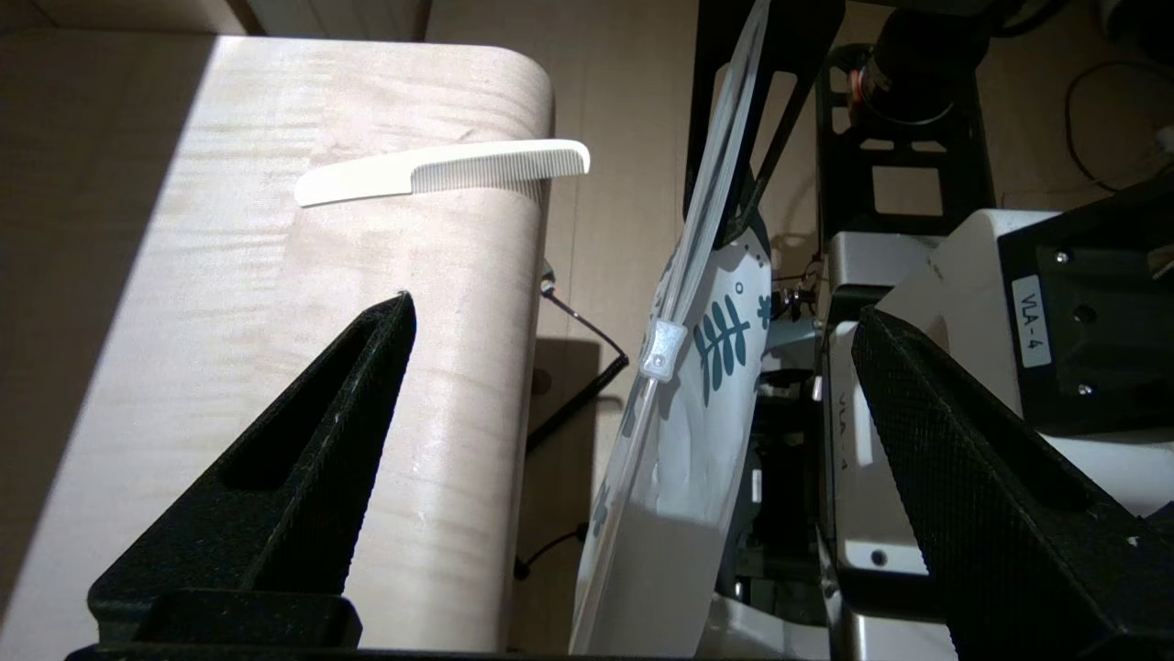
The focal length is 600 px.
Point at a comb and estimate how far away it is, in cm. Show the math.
Position in the image: (440, 171)
Edges: (294, 184), (589, 155)
Apparent size = √((589 - 294)² + (184 - 155)²) = 296 px
True size ≈ 17.0 cm
Distance from the camera = focal length × true size / apparent size = 600 × 17.0 / 296 = 34.5 cm
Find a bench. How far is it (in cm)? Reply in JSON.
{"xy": [230, 274], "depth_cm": 32.1}
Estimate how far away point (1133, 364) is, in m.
0.236
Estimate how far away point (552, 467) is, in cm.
105.1
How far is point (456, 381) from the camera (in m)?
0.303
